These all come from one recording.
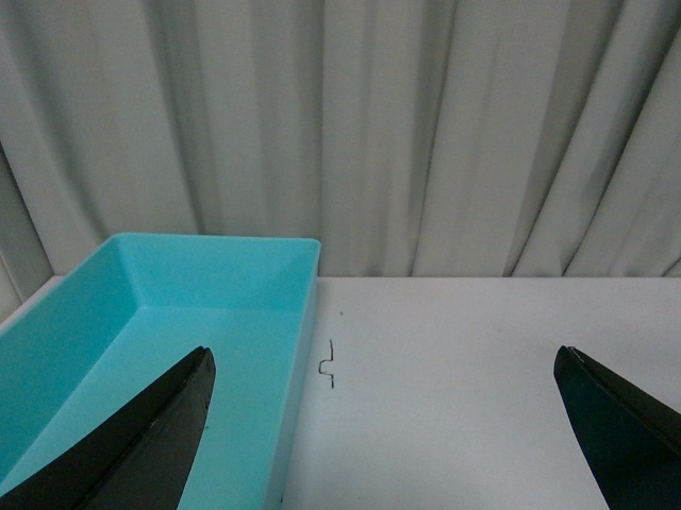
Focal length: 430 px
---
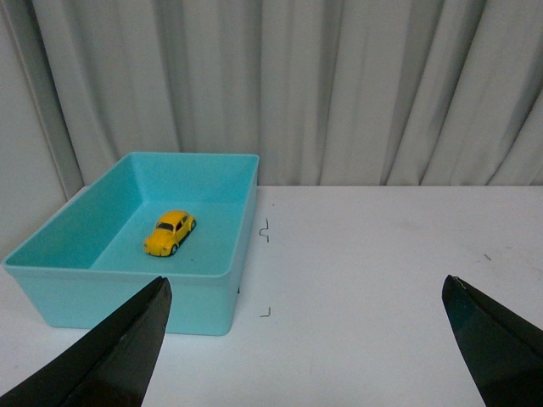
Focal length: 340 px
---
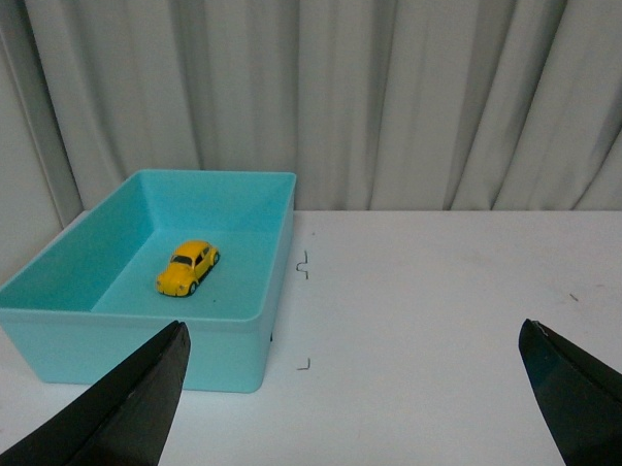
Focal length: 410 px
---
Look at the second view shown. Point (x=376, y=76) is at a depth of 552 mm.
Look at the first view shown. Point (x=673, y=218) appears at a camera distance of 545 mm.
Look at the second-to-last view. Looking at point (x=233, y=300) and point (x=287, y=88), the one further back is point (x=287, y=88).
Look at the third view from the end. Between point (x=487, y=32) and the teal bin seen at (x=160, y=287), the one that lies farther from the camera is the teal bin seen at (x=160, y=287).
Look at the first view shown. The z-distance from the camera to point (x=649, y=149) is 482 mm.
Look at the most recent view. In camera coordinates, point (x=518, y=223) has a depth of 697 mm.
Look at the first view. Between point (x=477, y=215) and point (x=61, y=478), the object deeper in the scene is point (x=477, y=215).
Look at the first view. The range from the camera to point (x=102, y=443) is 68 mm.
